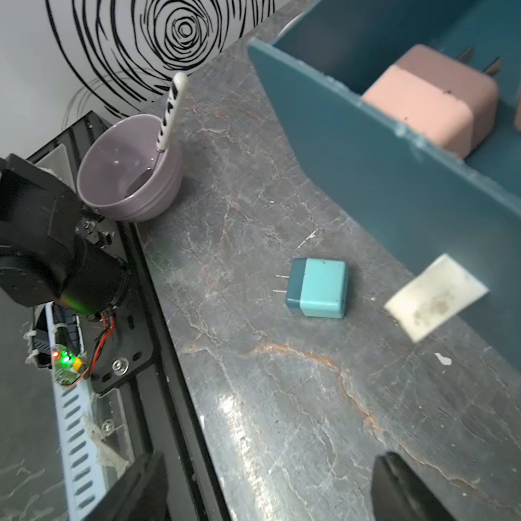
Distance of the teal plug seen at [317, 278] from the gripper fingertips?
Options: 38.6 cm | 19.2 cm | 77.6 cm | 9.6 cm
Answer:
19.2 cm
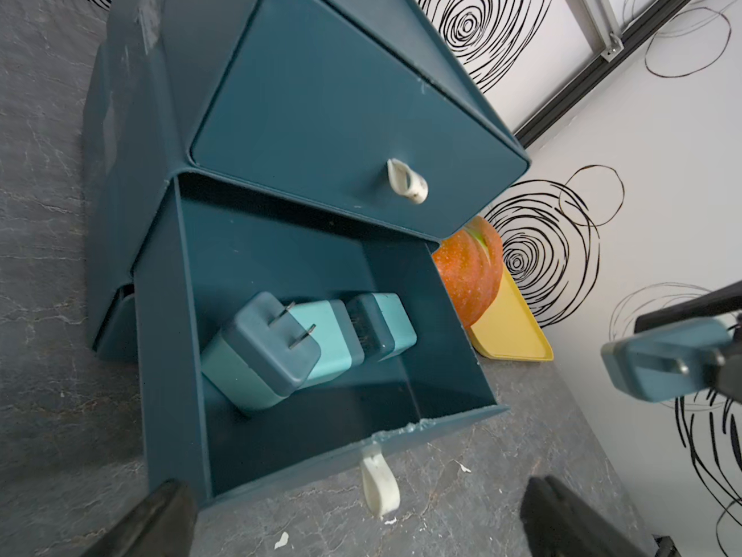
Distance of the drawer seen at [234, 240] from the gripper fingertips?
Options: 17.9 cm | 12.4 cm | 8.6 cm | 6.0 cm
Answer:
17.9 cm
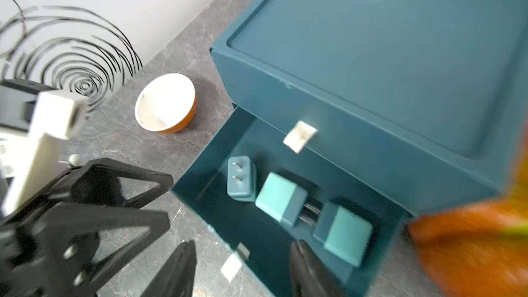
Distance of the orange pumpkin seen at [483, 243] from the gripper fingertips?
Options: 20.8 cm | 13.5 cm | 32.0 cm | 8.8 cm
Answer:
20.8 cm
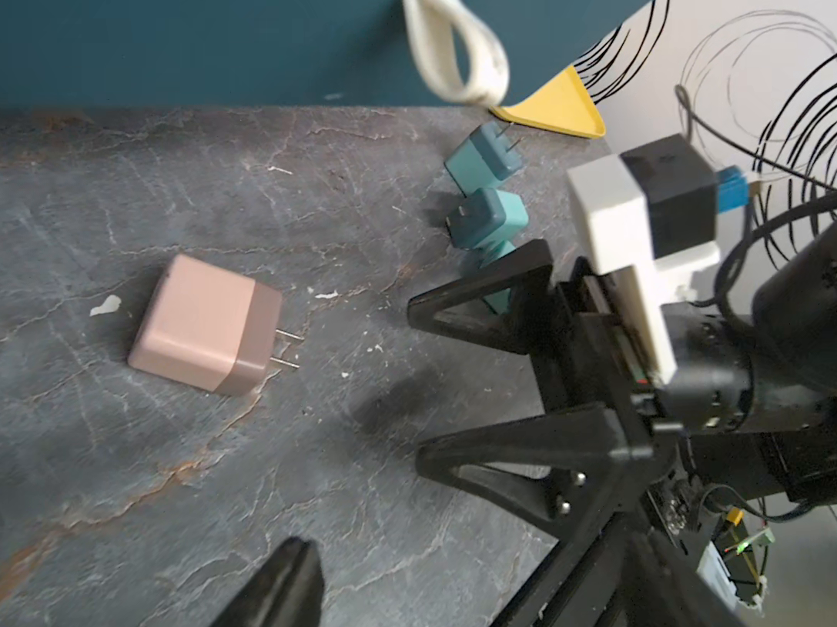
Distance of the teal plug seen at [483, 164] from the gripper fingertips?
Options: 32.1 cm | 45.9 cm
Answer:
32.1 cm
